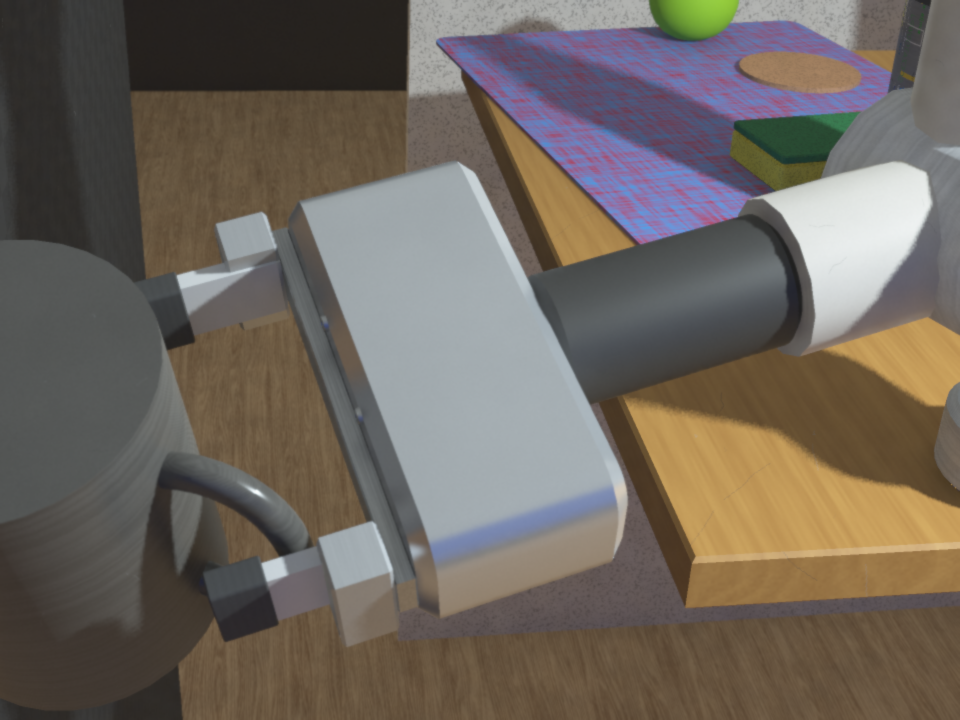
depth to pixel column 559, row 372: 37.3 centimetres.
pixel column 65, row 322 observed depth: 34.5 centimetres.
the mug located at column 102, row 488-to-coaster located at column 800, row 72 depth gap: 80.5 centimetres.
lens-to-pixel column 403, row 121 distance: 378.4 centimetres.
pixel column 345, row 225 camera distance: 40.5 centimetres.
foreground pick, pixel column 621, row 129 vs pixel column 235, row 492: Pixel column 235, row 492.
depth to pixel column 906, row 395: 68.1 centimetres.
true distance pixel column 906, row 395 to the coaster located at column 800, row 72: 51.8 centimetres.
